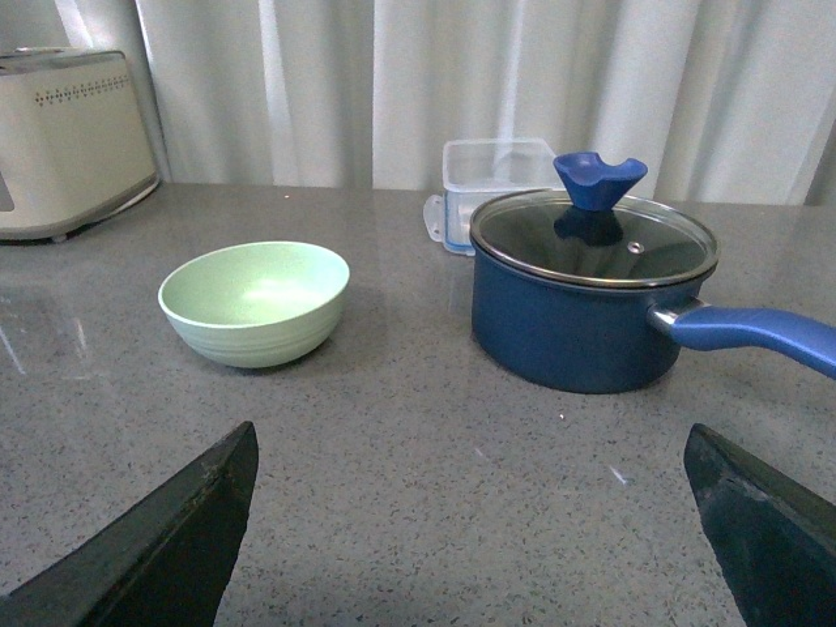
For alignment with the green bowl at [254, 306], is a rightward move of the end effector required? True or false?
false

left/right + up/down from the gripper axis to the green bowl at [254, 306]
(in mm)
left 145 / down 135

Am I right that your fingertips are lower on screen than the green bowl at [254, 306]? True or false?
true

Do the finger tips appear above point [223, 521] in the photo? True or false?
true

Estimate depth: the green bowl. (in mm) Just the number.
428

